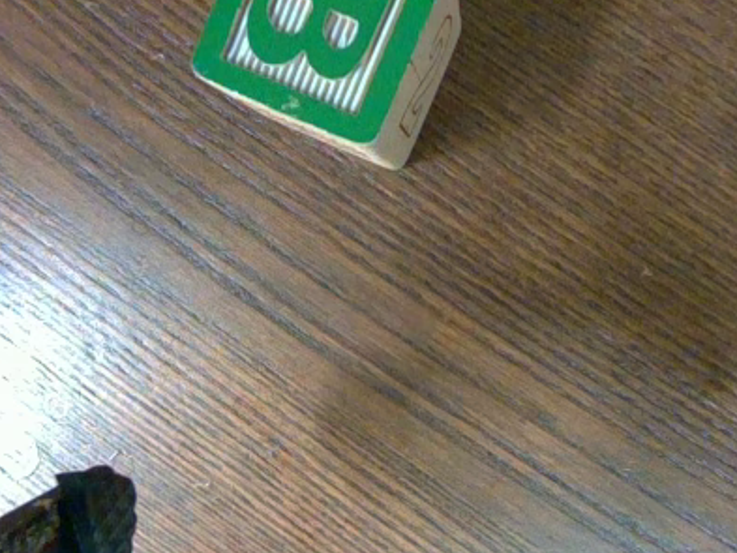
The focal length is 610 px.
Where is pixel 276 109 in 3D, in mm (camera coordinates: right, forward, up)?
(-14, 95, 25)

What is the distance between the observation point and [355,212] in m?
0.124

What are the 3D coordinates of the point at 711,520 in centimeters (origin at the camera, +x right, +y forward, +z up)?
(6.7, 11.2, -4.8)

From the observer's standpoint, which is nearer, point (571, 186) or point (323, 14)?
point (323, 14)

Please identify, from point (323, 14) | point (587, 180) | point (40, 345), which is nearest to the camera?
point (323, 14)

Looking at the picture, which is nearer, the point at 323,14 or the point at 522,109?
the point at 323,14

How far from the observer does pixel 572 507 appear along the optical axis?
0.117m

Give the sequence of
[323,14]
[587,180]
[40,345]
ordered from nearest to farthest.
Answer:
[323,14], [587,180], [40,345]

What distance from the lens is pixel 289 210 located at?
126 millimetres

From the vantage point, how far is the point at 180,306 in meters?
0.131

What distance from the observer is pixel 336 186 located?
0.124m

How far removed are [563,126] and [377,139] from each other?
43 mm

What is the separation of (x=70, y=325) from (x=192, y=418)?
0.108 feet

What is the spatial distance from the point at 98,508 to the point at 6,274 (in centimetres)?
6.9

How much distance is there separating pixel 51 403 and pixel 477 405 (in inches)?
3.59

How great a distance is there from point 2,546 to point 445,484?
76 mm

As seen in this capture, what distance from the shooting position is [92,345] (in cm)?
13.5

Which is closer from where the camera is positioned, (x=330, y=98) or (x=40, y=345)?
(x=330, y=98)

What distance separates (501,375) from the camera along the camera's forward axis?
11.9cm

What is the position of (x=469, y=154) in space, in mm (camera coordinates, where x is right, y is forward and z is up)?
(20, 119, 24)

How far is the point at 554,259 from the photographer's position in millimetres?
116

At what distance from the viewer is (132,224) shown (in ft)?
0.435

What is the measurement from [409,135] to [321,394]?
2.15 inches
